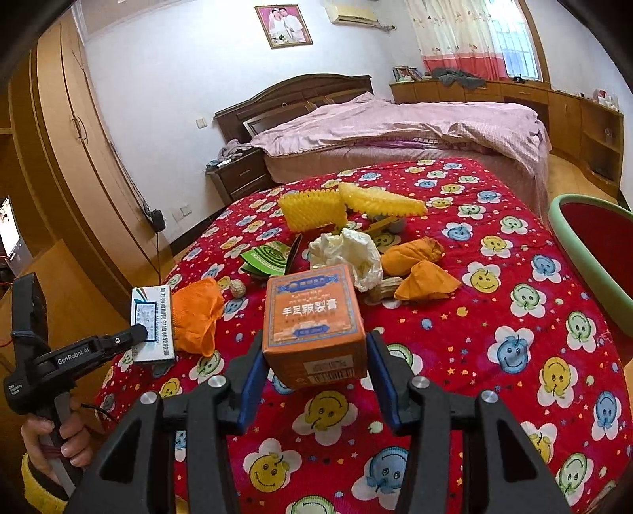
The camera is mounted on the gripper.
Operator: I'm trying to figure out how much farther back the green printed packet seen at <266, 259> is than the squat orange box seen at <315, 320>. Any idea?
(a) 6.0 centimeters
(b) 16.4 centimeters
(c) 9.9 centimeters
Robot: (b)
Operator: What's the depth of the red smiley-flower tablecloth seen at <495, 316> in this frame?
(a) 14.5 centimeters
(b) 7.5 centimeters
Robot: (a)
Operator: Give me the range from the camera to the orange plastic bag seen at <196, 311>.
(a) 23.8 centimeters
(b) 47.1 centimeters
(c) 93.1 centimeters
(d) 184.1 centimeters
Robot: (a)
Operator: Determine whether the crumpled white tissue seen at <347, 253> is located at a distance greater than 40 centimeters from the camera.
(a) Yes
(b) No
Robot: (b)
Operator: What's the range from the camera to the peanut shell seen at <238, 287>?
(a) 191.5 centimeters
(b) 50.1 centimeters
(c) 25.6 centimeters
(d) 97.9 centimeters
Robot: (c)
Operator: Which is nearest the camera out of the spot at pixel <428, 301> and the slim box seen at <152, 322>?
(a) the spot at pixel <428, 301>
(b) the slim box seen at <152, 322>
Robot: (a)
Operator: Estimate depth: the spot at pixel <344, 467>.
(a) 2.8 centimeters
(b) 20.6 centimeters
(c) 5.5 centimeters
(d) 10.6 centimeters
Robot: (d)
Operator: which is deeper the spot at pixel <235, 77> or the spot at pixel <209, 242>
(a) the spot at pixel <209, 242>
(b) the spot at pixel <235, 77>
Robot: (b)
